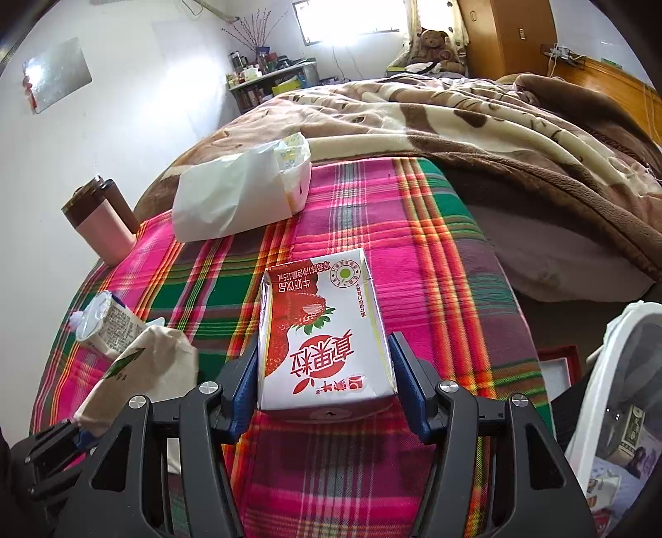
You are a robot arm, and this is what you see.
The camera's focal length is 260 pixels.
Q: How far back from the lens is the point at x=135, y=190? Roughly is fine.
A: Roughly 1068 mm
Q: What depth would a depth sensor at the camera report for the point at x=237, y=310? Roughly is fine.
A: Roughly 177 mm
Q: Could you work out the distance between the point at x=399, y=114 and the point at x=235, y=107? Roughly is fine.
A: Roughly 1964 mm
